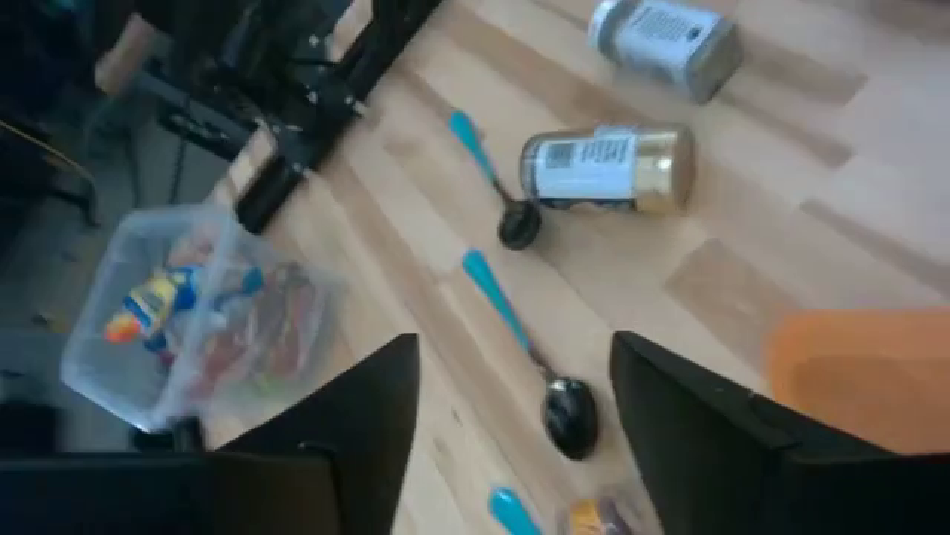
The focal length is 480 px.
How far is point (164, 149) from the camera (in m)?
3.337
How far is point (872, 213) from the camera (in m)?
0.270
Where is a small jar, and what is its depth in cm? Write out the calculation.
Position in the image: (618, 168)
Endpoints: (520, 170), (693, 170)
Size in pixels = 693 - 520 = 173 px
Physical size ~ 11.7 cm
Depth = focal length * physical size / size in pixels = 480 * 11.7 / 173 = 32.5 cm
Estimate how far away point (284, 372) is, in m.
0.449
